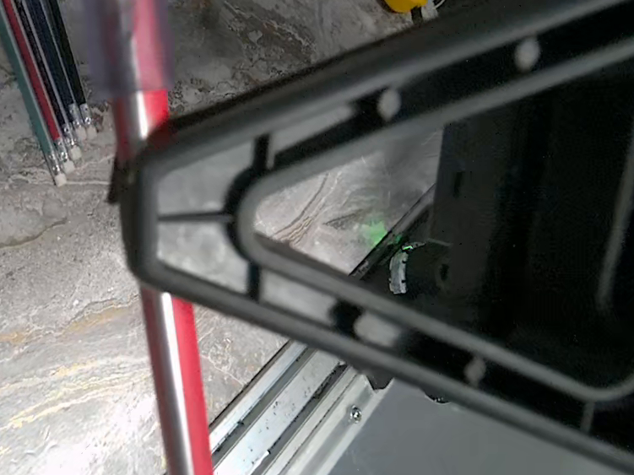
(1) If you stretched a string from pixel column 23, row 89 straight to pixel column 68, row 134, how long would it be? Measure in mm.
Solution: 34 millimetres
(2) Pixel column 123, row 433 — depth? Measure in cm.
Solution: I'd say 30.0 centimetres.
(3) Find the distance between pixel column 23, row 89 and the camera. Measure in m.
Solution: I'd say 0.304 metres.
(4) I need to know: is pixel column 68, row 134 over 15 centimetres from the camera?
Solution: Yes.
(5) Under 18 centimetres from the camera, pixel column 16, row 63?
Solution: No.
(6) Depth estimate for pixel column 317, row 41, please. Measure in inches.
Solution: Looks like 20.7 inches.
